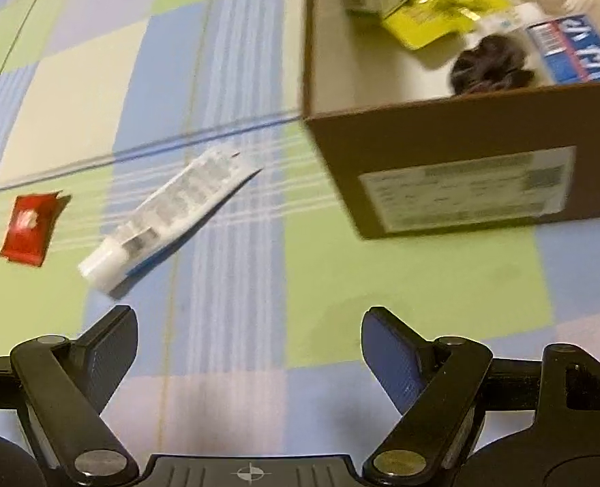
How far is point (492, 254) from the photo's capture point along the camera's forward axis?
0.275 meters

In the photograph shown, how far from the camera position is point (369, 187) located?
244 millimetres

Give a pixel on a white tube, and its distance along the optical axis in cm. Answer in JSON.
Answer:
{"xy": [169, 218], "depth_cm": 34.0}

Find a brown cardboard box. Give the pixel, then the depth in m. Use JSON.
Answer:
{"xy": [551, 125], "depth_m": 0.191}

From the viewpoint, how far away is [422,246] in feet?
0.952

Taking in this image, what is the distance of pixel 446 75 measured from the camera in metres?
0.332

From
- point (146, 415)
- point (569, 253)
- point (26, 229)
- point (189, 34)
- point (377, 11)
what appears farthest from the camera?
point (189, 34)

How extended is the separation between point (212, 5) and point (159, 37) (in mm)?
60

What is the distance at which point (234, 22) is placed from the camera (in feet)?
1.389

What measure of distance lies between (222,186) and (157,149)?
7.9 centimetres

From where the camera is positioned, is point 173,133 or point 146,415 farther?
point 173,133

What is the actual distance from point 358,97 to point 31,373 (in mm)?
286

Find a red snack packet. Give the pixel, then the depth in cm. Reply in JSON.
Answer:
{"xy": [31, 227], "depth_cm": 36.7}

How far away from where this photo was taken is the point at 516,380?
86mm

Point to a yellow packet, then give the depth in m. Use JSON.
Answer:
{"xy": [444, 5], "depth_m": 0.334}

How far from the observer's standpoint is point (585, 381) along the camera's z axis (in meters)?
0.079

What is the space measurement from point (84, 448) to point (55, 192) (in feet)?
1.278

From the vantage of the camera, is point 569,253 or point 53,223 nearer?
point 569,253

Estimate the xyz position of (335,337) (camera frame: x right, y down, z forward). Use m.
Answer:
(0.020, 0.052, 0.283)

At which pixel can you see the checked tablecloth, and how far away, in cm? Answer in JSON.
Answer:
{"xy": [251, 280], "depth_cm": 31.3}

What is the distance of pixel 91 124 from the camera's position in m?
0.421

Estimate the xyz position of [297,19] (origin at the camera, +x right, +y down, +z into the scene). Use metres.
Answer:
(0.001, -0.188, 0.402)
